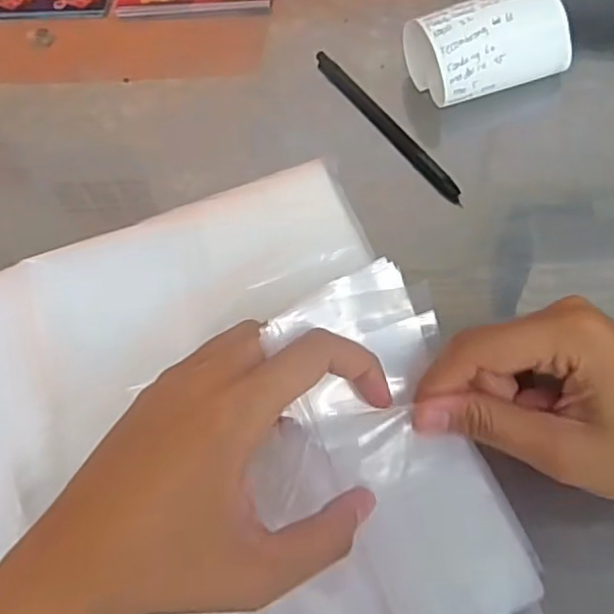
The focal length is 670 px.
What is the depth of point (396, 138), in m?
0.40
